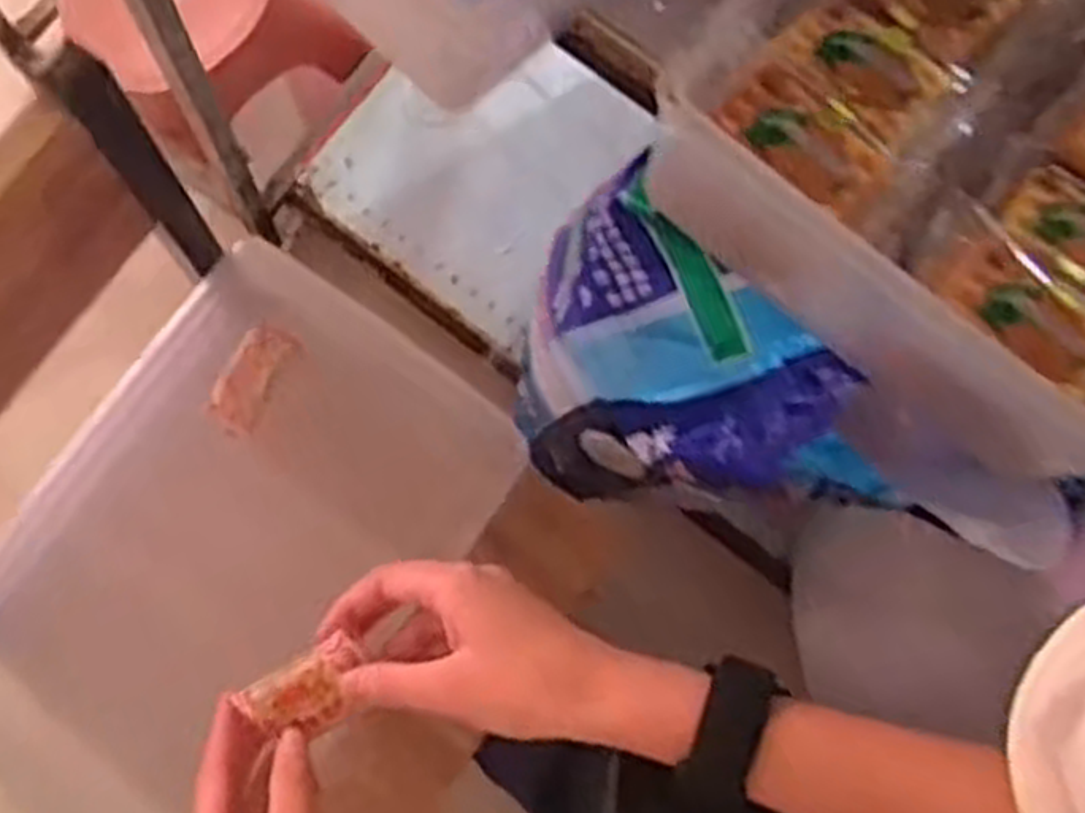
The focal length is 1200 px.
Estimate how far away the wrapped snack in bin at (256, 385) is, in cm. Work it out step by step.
Opposite edges: (277, 326), (223, 428)
Real size: about 8.3 cm
Size in the image = sqrt((277 - 223)^2 + (428 - 326)^2) = 115 px
Distance from the camera = focal length * real size / size in the image = 1200 * 8.3 / 115 = 86.6 cm
